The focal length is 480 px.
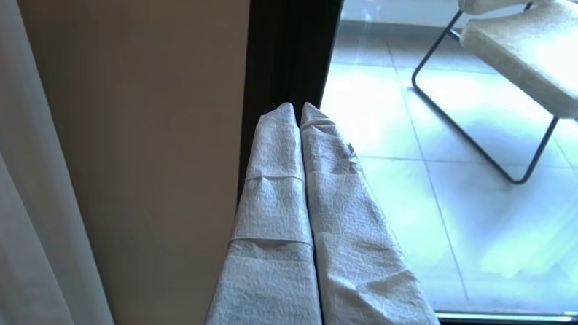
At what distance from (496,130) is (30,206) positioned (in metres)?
1.564

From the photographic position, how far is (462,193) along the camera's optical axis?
1.540 m

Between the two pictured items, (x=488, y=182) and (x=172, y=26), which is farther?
(x=488, y=182)

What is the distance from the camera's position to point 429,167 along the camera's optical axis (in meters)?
1.604

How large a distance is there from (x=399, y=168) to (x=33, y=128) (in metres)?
1.350

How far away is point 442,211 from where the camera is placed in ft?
5.009

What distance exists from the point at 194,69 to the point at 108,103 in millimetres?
105

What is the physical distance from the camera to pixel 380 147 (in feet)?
5.308

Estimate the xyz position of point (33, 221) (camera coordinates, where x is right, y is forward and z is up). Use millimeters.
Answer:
(-251, 451, -59)

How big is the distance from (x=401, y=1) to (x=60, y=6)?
6.403 feet

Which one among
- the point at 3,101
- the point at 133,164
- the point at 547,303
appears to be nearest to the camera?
the point at 3,101

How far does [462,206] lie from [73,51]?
1.316m

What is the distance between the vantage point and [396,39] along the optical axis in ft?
7.082

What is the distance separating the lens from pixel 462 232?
149.4 centimetres

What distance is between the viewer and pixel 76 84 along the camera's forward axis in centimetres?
47.2

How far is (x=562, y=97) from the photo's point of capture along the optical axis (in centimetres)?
151.8

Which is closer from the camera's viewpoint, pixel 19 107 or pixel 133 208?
pixel 19 107

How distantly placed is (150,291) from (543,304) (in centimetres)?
121.6

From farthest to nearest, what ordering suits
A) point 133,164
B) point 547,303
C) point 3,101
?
point 547,303, point 133,164, point 3,101

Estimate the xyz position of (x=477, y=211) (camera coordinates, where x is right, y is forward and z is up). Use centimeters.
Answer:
(57.4, 149.1, -15.3)

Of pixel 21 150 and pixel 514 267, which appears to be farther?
pixel 514 267

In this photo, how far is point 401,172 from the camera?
1604mm

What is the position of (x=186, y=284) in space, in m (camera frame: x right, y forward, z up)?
(-0.171, 0.789, -0.207)
